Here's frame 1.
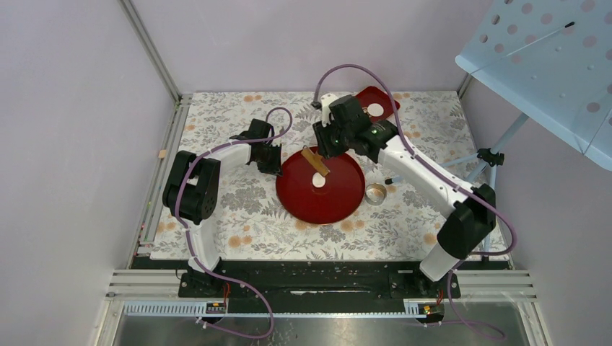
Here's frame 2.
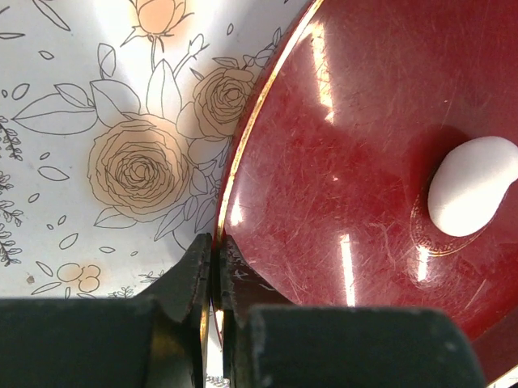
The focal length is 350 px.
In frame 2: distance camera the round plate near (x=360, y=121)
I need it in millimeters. approx. 146 millimetres
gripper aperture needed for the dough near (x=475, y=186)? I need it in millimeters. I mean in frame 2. approx. 33 millimetres
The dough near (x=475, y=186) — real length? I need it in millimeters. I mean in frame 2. approx. 51 millimetres
